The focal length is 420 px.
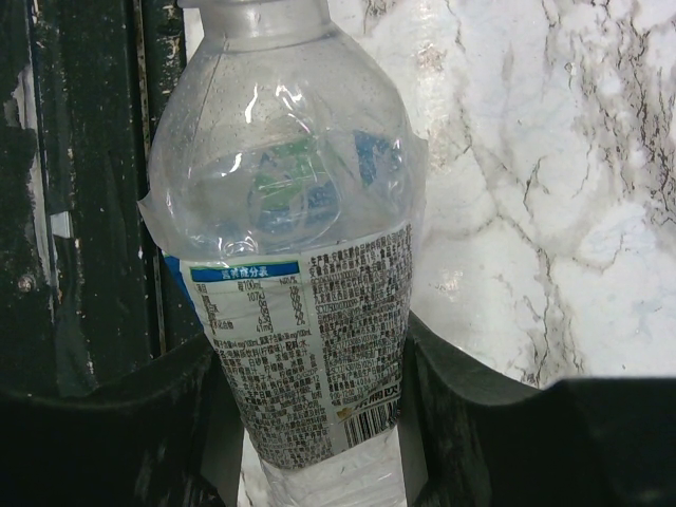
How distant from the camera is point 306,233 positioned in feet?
0.259

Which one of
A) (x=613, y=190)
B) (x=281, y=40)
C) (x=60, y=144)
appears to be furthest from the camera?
(x=60, y=144)

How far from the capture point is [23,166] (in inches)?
10.00

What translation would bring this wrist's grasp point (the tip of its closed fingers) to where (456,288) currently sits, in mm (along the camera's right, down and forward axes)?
(71, -1, 83)

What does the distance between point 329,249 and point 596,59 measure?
22.3 cm

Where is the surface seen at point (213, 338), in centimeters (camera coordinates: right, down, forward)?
(-2.7, 1.8, 8.8)

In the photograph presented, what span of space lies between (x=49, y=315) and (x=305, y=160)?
25.7 centimetres

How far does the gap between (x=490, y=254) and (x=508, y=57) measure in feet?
0.353

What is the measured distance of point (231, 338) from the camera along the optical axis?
87 millimetres

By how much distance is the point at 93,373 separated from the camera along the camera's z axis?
0.259m

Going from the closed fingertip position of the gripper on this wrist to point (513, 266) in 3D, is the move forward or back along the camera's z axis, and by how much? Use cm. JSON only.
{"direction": "forward", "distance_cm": 8.0}

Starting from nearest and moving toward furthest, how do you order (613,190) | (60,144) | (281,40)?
1. (281,40)
2. (613,190)
3. (60,144)

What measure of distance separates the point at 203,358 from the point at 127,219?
0.198 metres

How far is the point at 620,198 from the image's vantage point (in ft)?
0.726

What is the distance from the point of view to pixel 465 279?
0.232 meters

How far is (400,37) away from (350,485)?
0.221m

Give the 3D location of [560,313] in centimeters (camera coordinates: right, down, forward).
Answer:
(12.1, 3.2, 22.7)

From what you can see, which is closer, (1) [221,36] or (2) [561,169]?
(1) [221,36]

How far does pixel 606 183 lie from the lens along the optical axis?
0.222m

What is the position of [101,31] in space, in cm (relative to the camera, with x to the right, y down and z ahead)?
(-14.6, -13.7, 25.0)

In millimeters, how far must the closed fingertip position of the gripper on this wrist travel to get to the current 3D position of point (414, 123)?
132

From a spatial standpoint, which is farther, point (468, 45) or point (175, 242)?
point (468, 45)

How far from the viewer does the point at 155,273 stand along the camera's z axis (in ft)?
0.860

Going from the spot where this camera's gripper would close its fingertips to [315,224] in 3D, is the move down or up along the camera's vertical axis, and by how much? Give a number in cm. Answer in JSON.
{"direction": "up", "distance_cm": 2.6}

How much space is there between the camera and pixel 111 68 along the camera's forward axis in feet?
0.822

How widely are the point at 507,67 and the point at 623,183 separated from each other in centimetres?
8.9

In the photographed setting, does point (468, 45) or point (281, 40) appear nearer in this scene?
point (281, 40)
